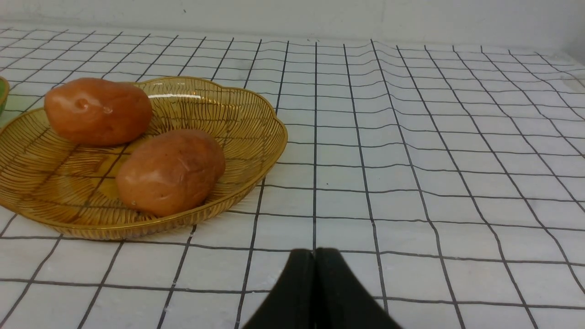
Quick sanity check: point [303, 231] more than 10 cm out from the camera? Yes or no?
yes

Which of point [209, 199] and the amber plate at pixel [255, 119] is at the front, depth-wise?
point [209, 199]

point [300, 32] or point [163, 98] nearer to camera
point [163, 98]

